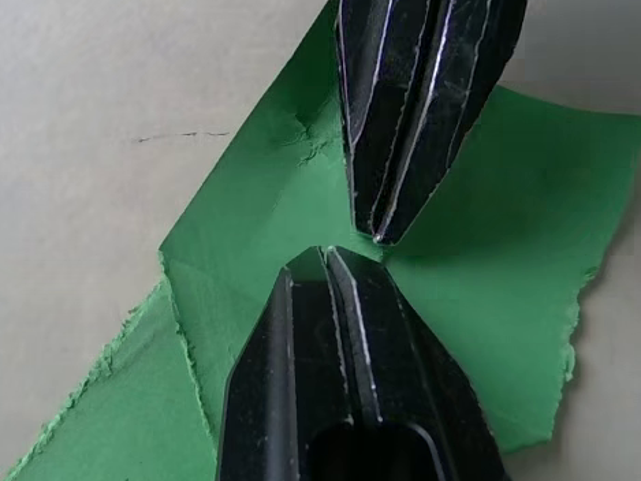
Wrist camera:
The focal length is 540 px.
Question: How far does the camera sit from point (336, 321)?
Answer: 7.1 cm or so.

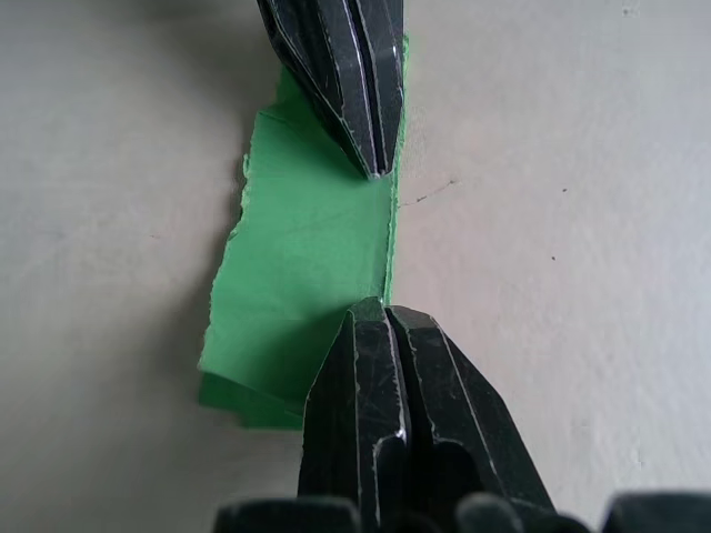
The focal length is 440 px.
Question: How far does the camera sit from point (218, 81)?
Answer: 12.0 cm or so.

